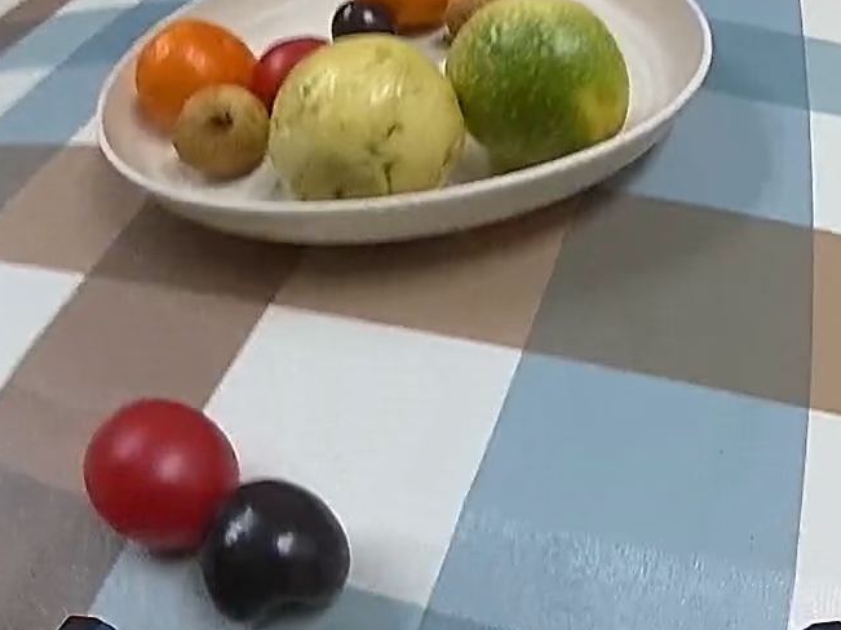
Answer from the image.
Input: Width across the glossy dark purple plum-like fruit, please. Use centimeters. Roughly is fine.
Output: 3cm
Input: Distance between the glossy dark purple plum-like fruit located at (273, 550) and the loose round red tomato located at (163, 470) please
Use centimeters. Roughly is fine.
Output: 3cm
